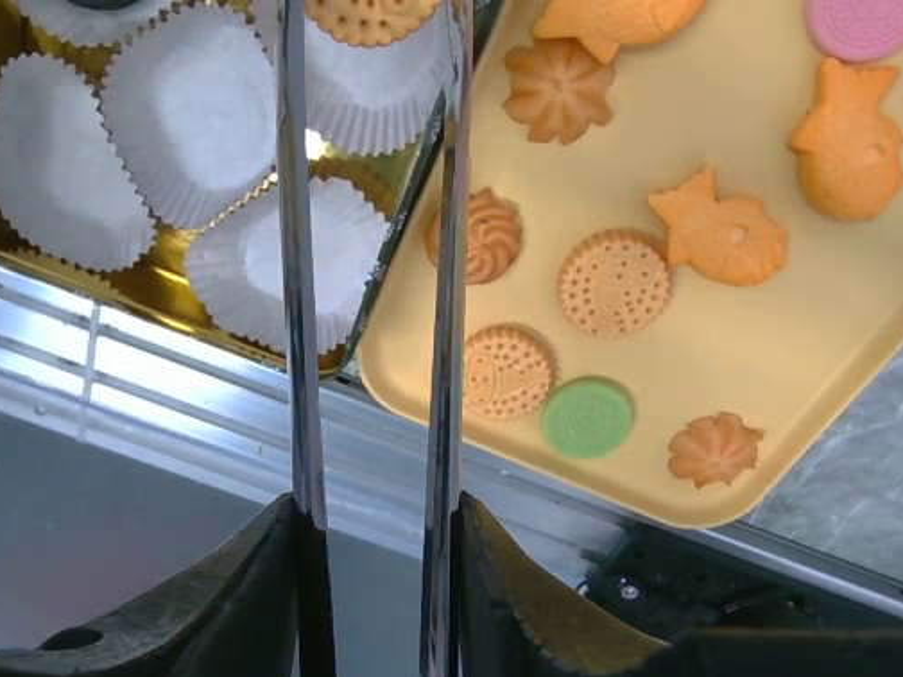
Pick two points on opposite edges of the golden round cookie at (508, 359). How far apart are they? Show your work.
True size ≈ 4.6 cm
Edges: (508, 326), (508, 418)
Size in the image = 418 - 326 = 92 px
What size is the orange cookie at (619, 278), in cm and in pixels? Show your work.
True size ≈ 4.6 cm
Edges: (566, 315), (658, 253)
Size in the image = √((658 - 566)² + (315 - 253)²) = 111 px
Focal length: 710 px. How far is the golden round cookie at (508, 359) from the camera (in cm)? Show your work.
Distance = focal length · true size / size in the image = 710 · 4.6 / 92 = 35.5 cm
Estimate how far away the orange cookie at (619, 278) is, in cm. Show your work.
Distance = focal length · true size / size in the image = 710 · 4.6 / 111 = 29.4 cm
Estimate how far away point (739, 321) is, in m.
0.320
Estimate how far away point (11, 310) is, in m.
0.358
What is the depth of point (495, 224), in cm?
29.9
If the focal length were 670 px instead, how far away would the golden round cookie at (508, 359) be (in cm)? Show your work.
Distance = focal length · true size / size in the image = 670 · 4.6 / 92 = 33.5 cm
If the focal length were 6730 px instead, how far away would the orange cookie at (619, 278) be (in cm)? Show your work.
Distance = focal length · true size / size in the image = 6730 · 4.6 / 111 = 278.9 cm
